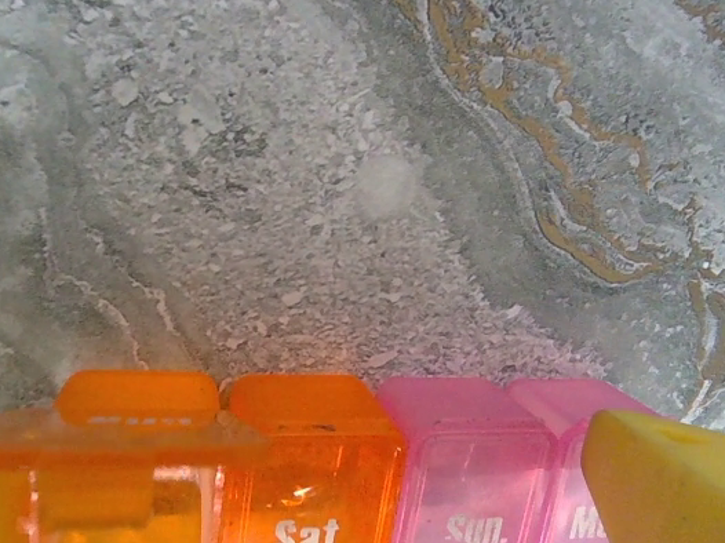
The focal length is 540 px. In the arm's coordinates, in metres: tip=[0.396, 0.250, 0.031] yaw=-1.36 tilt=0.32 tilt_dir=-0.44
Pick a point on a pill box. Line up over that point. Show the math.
Pill box: at (452, 500)
Going straight down, the gripper lands at: (322, 441)
Offset right in the picture ~ 0.020 m
Offset up in the picture ~ -0.009 m
Picture right, in the arm's axes = (cos(yaw), sin(yaw)) = (cos(-1.36), sin(-1.36)) = (0.209, -0.978)
Picture up, in the arm's axes = (-sin(yaw), cos(yaw)) = (0.978, 0.209)
Move = offset right * picture right + offset up * picture up = 0.020 * (0.209, -0.978) + (-0.009) * (0.978, 0.209) = (-0.005, -0.021) m
Goal = tip + move = (0.396, 0.250) + (-0.005, -0.021) = (0.391, 0.229) m
Length of the move = sqrt((-0.005)**2 + (-0.021)**2) = 0.022 m
Lined up before the move (within 0.02 m)? 0.022 >= 0.02, so no
